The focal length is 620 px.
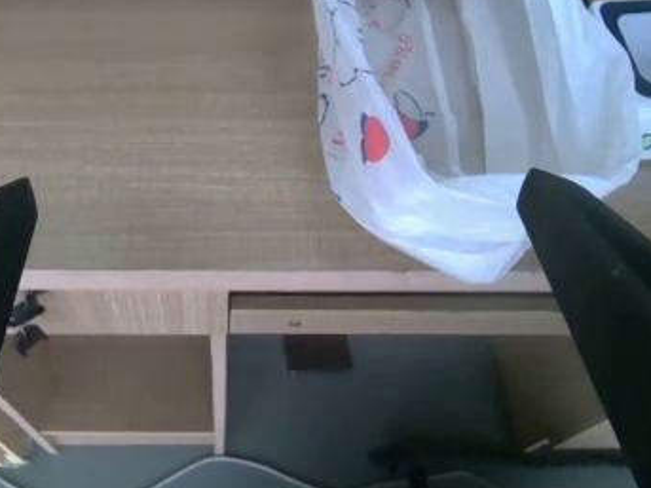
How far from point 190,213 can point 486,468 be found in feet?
2.795

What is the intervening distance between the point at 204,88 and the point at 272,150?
8.4cm

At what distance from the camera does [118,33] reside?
20.29 inches

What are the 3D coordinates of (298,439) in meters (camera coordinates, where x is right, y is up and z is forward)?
(-0.047, -0.330, 1.068)

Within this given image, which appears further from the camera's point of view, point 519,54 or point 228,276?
point 519,54

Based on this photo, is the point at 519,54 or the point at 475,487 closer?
the point at 519,54

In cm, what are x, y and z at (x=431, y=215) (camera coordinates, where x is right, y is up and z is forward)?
(6.3, 1.7, 39.4)

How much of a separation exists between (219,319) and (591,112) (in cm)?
31.2

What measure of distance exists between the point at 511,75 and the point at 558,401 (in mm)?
645

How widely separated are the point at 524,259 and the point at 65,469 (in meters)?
0.834

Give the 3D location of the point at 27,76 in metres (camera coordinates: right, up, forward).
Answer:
(-0.242, 0.137, 0.473)

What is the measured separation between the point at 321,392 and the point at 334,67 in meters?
0.803

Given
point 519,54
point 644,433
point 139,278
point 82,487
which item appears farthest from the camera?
point 82,487

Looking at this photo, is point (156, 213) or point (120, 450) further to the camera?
point (120, 450)

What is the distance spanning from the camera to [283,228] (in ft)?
1.435

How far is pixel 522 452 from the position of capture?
1109mm

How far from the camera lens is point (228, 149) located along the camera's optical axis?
1.534 ft

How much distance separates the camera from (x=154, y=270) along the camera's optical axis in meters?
0.402

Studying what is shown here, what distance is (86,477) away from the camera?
969 mm

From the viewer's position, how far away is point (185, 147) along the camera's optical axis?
1.511 ft

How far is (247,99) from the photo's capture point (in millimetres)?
496

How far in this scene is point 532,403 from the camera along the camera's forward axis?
107.5 centimetres

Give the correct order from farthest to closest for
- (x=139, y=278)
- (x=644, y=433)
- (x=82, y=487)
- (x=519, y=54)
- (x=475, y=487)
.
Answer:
(x=475, y=487) → (x=82, y=487) → (x=519, y=54) → (x=139, y=278) → (x=644, y=433)
